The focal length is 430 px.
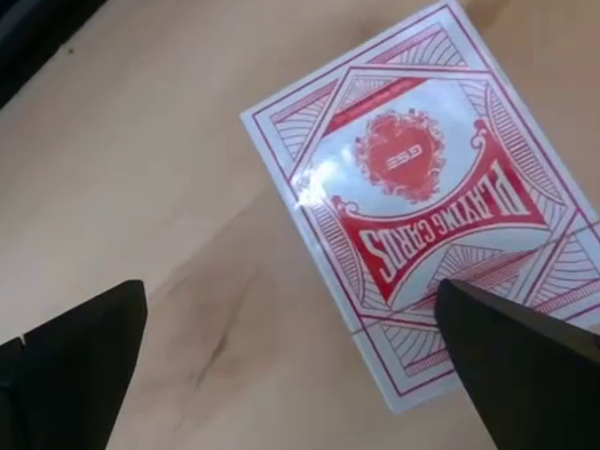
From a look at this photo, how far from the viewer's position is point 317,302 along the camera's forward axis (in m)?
0.123

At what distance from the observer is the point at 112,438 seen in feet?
0.423

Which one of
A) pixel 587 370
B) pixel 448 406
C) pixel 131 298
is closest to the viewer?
pixel 587 370

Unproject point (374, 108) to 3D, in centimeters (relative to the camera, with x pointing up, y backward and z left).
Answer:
(3.2, -12.4, -2.1)

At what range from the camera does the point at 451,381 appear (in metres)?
0.119

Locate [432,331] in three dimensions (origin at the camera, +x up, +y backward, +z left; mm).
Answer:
(-29, -120, -35)

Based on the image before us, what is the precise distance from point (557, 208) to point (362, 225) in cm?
4.9

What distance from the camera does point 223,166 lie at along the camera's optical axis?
0.128 metres

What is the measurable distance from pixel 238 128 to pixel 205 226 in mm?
31

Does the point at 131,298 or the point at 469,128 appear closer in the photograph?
the point at 131,298

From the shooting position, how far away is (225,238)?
0.127 meters

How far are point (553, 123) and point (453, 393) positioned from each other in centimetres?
7.5

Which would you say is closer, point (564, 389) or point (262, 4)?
point (564, 389)

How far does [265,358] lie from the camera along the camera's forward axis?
124 millimetres

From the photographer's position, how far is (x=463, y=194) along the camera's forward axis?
0.394ft

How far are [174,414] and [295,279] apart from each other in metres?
0.056

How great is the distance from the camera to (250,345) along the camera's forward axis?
0.125 meters
